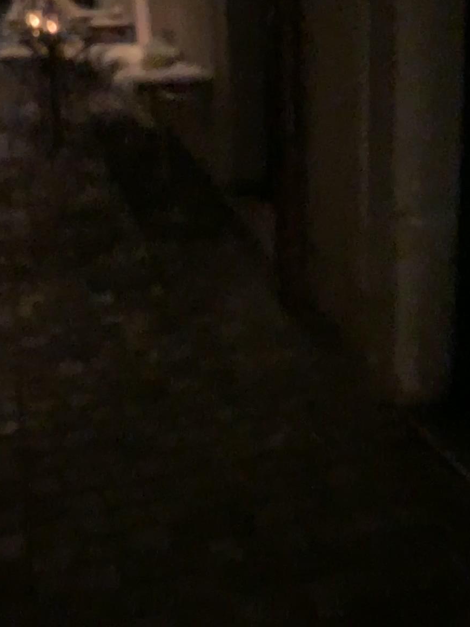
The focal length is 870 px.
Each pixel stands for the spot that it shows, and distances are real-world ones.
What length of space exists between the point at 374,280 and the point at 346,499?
0.68 m

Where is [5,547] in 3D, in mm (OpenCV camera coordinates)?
(-520, 532, 1979)

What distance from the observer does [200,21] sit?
4.63 m

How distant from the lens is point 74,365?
9.21ft

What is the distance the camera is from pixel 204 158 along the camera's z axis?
4.83m

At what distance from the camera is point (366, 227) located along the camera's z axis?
2.45 metres

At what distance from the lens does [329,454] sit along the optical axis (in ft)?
7.51

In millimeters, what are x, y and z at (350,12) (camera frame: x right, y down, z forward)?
(343, -894, 2582)

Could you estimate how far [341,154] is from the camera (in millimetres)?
2744

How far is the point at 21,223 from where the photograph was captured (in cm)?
418

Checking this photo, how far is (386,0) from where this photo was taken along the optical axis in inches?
87.6

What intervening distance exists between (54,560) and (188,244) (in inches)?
82.1

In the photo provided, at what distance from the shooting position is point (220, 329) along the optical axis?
3022 mm

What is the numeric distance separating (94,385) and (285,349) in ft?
2.08

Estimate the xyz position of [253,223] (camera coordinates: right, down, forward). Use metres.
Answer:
(0.08, -0.40, 3.92)
